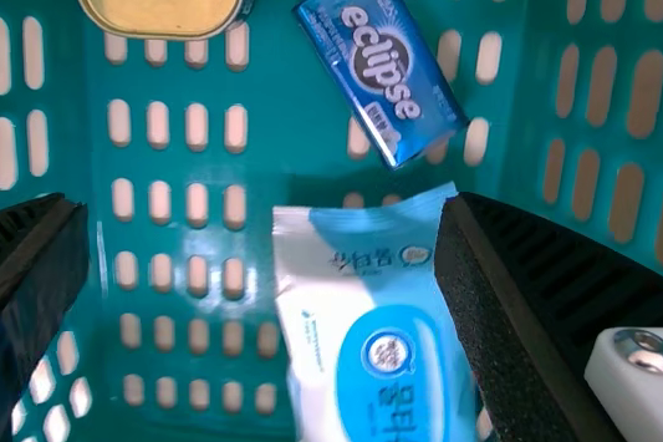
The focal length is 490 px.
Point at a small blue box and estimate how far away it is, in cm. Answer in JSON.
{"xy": [361, 28], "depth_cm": 18.6}
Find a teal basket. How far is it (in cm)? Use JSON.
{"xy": [551, 4], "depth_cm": 19.0}
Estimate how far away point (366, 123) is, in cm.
19.6
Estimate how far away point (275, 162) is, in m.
0.223
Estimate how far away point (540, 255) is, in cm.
9.0
